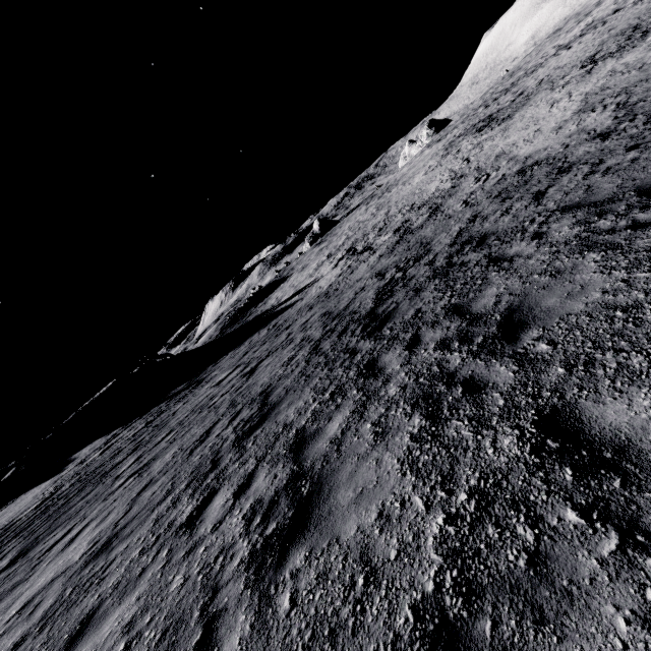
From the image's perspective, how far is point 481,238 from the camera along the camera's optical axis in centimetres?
1015

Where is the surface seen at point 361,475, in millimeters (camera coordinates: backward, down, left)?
(-4156, 1916, -461)

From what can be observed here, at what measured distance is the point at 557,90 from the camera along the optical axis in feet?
77.3

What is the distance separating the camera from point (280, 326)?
21000mm

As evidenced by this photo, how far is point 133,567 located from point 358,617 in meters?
4.89

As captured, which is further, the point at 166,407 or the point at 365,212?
the point at 365,212

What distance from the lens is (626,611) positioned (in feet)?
6.07

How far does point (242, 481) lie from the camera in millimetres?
5898

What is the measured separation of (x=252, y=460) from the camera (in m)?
6.41

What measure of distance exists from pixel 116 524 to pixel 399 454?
7.63 metres

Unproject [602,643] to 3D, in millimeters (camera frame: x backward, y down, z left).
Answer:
(-1803, 1760, -1535)

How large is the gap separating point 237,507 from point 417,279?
8350mm

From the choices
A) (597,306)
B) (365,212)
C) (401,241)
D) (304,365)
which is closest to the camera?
(597,306)

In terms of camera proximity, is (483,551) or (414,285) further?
(414,285)

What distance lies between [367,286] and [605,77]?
17281mm

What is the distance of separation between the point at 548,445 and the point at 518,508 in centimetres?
70

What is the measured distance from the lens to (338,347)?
948 centimetres

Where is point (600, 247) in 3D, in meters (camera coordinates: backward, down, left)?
(-5.49, -1.31, -4.64)

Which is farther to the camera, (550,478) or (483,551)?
(550,478)

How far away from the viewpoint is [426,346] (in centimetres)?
619

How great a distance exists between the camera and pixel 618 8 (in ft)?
115

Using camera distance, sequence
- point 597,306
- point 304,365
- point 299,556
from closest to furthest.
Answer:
point 299,556 < point 597,306 < point 304,365

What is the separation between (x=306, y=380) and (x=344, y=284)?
38.8 ft
